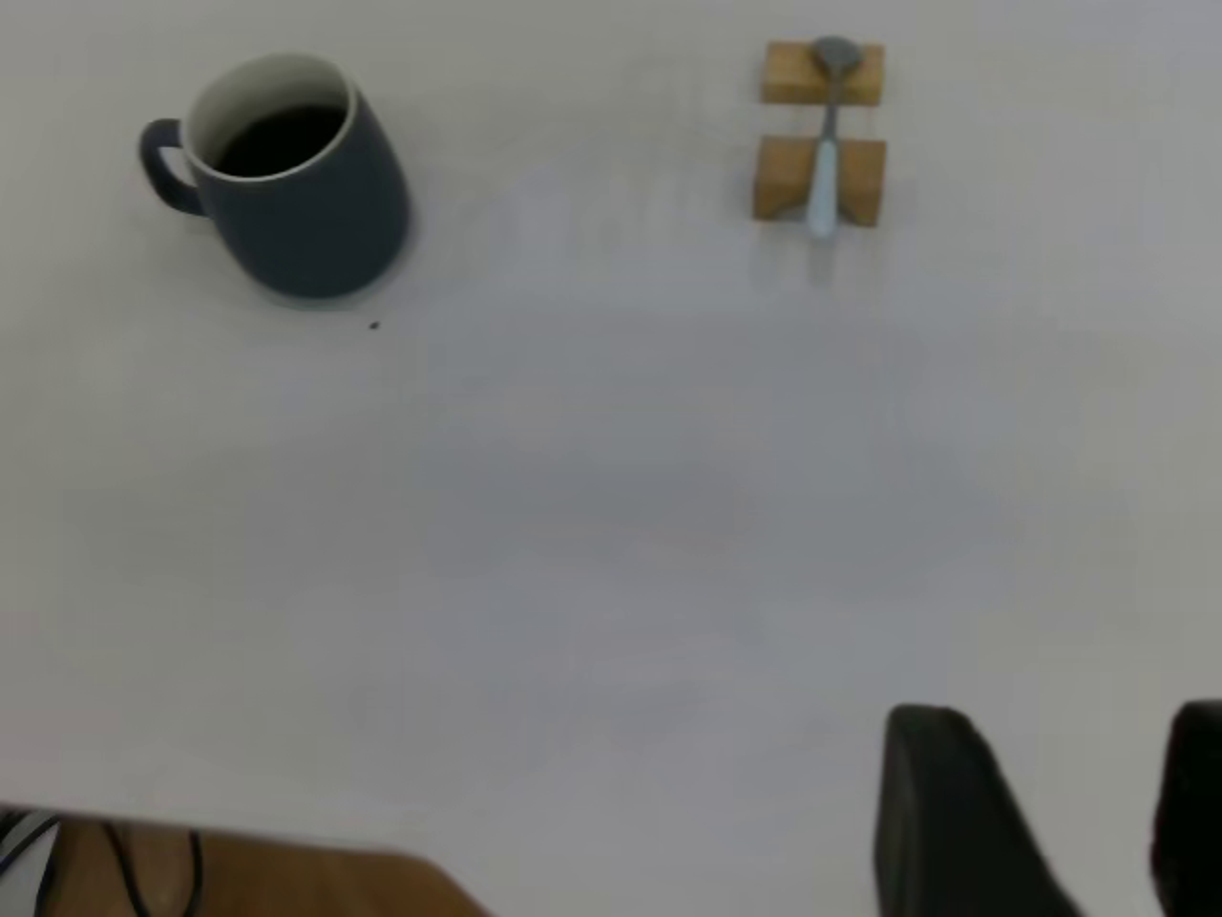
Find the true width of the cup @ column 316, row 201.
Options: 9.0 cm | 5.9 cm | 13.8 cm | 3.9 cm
9.0 cm

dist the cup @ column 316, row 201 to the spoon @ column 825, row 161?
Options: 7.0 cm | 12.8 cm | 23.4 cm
23.4 cm

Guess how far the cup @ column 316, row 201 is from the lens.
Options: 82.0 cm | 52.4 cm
52.4 cm

